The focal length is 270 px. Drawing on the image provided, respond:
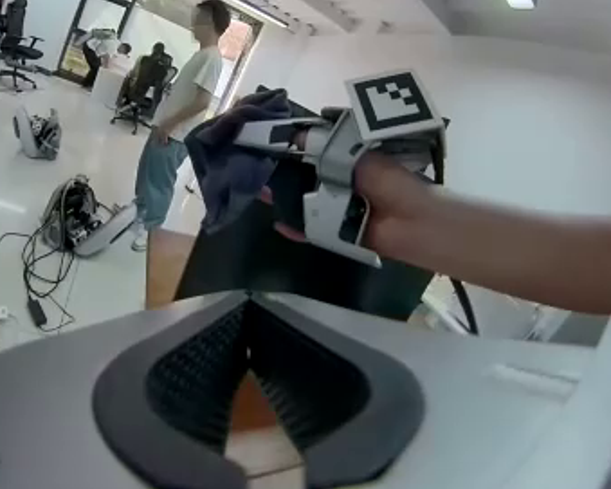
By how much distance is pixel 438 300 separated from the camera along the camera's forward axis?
128.3 cm

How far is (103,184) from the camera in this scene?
1.779 metres

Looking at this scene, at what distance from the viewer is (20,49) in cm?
170.2

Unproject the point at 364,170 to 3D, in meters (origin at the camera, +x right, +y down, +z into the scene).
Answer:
(0.048, -0.056, 0.212)

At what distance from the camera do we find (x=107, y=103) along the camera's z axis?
3.139 metres

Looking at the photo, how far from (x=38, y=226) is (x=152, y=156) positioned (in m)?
0.817

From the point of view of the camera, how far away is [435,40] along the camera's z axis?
251.4 centimetres

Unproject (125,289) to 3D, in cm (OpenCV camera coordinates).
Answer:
(-91.5, 28.9, 126.9)

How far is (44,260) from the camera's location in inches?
40.29

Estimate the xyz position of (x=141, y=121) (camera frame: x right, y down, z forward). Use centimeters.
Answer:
(-239.7, -172.6, 323.1)

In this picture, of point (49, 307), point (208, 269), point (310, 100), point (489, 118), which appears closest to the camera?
point (208, 269)

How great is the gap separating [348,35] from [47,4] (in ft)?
18.094

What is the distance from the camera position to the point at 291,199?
0.912 feet

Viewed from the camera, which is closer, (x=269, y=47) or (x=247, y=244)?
(x=247, y=244)

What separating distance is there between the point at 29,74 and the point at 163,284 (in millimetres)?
5144

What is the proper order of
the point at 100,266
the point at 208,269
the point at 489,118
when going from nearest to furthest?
the point at 208,269 < the point at 100,266 < the point at 489,118

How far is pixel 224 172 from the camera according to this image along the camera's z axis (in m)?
0.243

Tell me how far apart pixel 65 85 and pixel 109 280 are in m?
4.335

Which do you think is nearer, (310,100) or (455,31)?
(455,31)

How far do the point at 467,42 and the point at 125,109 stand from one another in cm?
442.5

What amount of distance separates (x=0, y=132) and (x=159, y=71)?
6.931 ft

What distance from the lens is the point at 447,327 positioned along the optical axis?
1.142 meters

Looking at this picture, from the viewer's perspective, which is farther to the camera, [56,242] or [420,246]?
[56,242]
